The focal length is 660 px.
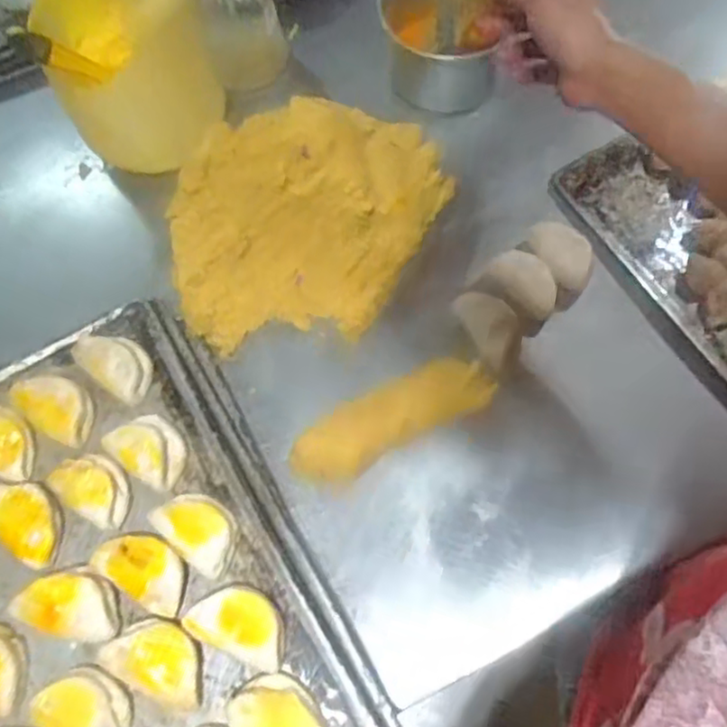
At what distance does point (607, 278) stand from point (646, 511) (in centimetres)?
20.4

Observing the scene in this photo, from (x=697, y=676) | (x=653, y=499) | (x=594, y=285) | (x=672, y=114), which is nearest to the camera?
(x=697, y=676)

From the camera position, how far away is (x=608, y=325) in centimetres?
57.8

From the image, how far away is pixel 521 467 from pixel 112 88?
19.32 inches

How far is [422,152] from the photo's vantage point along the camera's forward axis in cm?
62.5

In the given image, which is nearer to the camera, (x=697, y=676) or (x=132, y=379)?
(x=697, y=676)

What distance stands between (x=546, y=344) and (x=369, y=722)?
0.329 m

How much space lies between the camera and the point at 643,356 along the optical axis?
1.873 ft

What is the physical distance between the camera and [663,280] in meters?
0.588

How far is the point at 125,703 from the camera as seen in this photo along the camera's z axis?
445 millimetres

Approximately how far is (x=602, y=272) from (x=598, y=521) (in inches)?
8.58

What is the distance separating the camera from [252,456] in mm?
539

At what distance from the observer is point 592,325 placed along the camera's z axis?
22.77 inches

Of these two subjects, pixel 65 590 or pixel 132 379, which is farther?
pixel 132 379

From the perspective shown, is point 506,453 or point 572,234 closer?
point 506,453

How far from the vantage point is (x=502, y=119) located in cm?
67.3

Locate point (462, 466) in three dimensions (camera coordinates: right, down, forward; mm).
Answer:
(80, 84, 535)

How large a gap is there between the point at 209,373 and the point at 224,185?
0.164 metres

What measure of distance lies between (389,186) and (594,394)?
25.7 centimetres

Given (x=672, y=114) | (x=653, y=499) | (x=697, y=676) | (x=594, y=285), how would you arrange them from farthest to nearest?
(x=594, y=285)
(x=653, y=499)
(x=672, y=114)
(x=697, y=676)

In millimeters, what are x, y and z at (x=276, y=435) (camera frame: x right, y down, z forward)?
(-75, 62, 566)

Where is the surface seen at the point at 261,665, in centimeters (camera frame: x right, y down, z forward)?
(-7.0, 20.7, 45.1)

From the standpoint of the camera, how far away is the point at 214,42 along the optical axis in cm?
63.2
